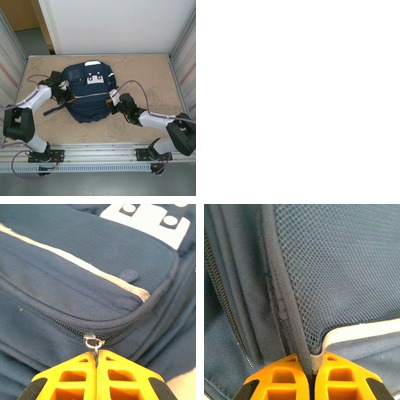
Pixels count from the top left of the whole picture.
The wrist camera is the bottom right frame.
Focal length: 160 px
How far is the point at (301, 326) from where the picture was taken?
Roughly 7.2 centimeters.
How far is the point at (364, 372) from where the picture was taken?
Roughly 6.6 centimeters.
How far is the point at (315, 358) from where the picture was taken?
Roughly 7.4 centimeters.
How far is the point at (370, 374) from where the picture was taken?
Roughly 6.4 centimeters.
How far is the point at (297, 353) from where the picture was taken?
Roughly 7.6 centimeters.
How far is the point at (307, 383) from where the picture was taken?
Roughly 6.1 centimeters.
